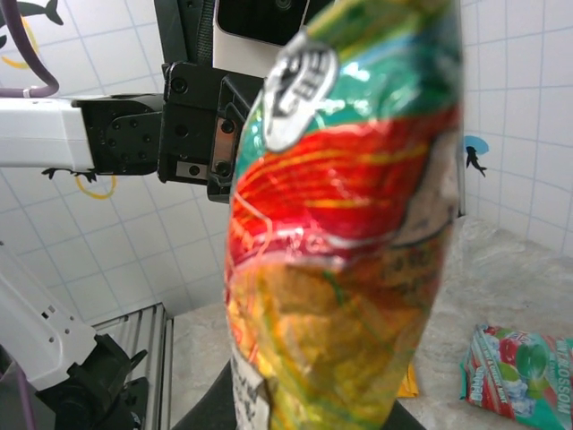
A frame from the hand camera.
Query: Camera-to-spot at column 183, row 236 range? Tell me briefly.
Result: I'd estimate 28.3 inches.
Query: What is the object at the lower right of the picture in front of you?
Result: A red and green packet
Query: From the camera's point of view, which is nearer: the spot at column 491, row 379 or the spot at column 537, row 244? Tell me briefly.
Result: Closer: the spot at column 491, row 379
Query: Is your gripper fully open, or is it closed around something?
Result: Closed around something
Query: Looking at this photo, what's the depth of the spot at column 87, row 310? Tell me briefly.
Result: Roughly 27.9 inches.
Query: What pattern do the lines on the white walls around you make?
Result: A grid of squares
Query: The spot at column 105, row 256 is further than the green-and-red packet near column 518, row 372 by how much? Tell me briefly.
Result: 24.0 inches, approximately.
